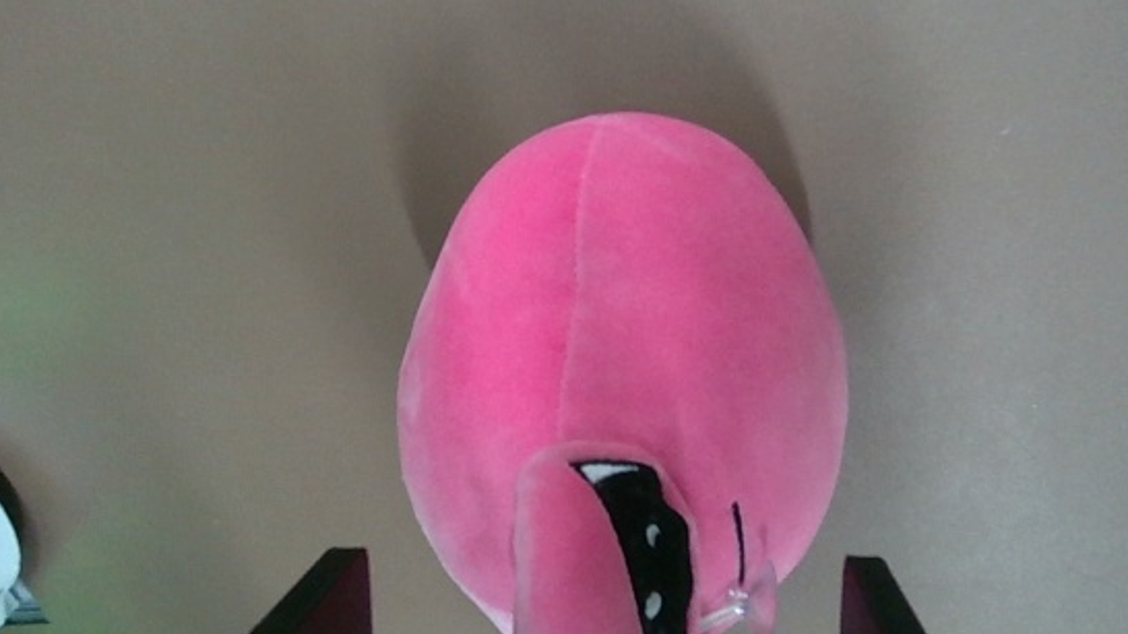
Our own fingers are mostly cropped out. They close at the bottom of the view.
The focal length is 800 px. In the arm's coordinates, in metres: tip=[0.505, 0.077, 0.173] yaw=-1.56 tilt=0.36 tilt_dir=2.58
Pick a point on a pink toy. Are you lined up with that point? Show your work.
Pink toy: at (620, 438)
Spot straight below the gripper: (606, 604)
Error right in the picture ≈ -0.004 m
Error up in the picture ≈ 0.021 m
Picture right, in the arm's axes = (cos(yaw), sin(yaw)) = (cos(-1.56), sin(-1.56)) = (0.011, -1.000)
Picture up, in the arm's axes = (-sin(yaw), cos(yaw)) = (1.000, 0.011)
Move = error right × picture right + error up × picture up = -0.004 × (0.011, -1.000) + 0.021 × (1.000, 0.011) = (0.021, 0.004) m
New position = tip + move = (0.505, 0.077) + (0.021, 0.004) = (0.526, 0.081) m
Distance to move = √(0.021² + 0.004²) = 0.021 m
Lined up (within 0.02 m)? 0.021 ≥ 0.02, so no
